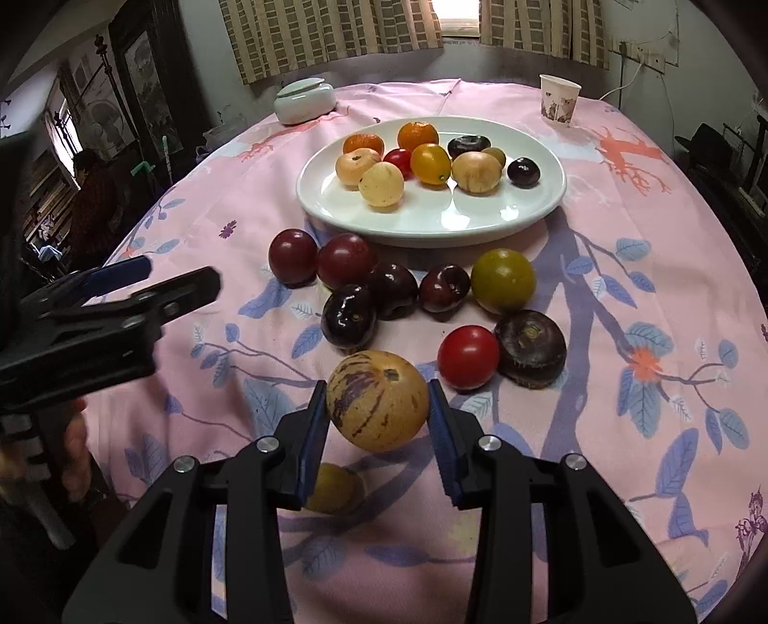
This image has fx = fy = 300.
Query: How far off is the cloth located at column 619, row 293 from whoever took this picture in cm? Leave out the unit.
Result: 16.2
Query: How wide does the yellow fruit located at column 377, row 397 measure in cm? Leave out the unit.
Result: 4.0
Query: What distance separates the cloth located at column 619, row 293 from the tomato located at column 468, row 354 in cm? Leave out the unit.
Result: 14.0
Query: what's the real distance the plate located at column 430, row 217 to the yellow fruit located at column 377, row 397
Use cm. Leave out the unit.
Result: 17.5
